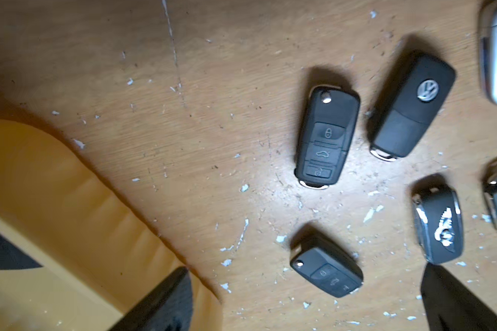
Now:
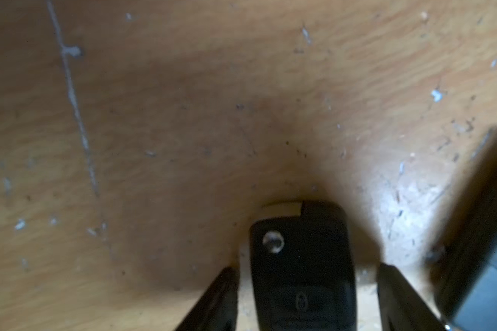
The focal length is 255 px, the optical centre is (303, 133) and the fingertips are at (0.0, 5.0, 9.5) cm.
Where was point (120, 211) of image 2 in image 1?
[190, 76]
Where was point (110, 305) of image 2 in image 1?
[181, 136]
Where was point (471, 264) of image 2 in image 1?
[384, 111]
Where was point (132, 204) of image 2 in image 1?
[197, 72]
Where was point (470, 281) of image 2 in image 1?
[382, 120]
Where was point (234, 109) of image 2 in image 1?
[258, 16]
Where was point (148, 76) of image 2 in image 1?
out of view
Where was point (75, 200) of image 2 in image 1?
[163, 68]
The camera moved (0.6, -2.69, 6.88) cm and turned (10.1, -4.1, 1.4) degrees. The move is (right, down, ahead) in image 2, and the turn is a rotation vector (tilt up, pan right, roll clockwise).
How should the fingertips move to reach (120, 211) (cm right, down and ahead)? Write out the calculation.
Match in image 1: (190, 76)
Lens distortion: small
With the camera's turn undone = (190, 76) rotated by (-10.1, 4.1, -1.4) degrees = (213, 125)
Shift in x = 213 - 120 = 93 px
Pixels from centre = 213 - 303 = -90 px
Depth = (focal length × move right - pixels from centre × move ahead) / shift = (255 × 0.6 - (-90) × 6.88) / 93 = (153 - (-619.2)) / 93 = 772.2 / 93 = 8.3 cm
Right of the camera = (x - centre x) × depth / focal length = (120 - 303) × 8.3 / 255 = -6.0 cm
Down from the camera = (y - centre y) × depth / focal length = (211 - 133) × 8.3 / 255 = 2.5 cm
From the fingertips = (right, down, depth) - fingertips = (-6.0, 2.5, 8.3) - (0.0, 5.0, 9.5) = (-6.0, -2.5, -1.2) cm
If I closed now, would that point be between the fingertips? no
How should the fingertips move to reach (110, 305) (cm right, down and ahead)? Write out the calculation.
Match in image 1: (181, 136)
Lens distortion: small, but non-square pixels can throw off triangulation
Depth by eye ≈ 9.2 cm
Right of the camera ≈ -7.1 cm
Down from the camera ≈ 5.9 cm
From the fingertips = (right, down, depth) - fingertips = (-7.1, 5.9, 9.2) - (0.0, 5.0, 9.5) = (-7.1, 0.9, -0.3) cm
If I closed now, would that point be between the fingertips? no
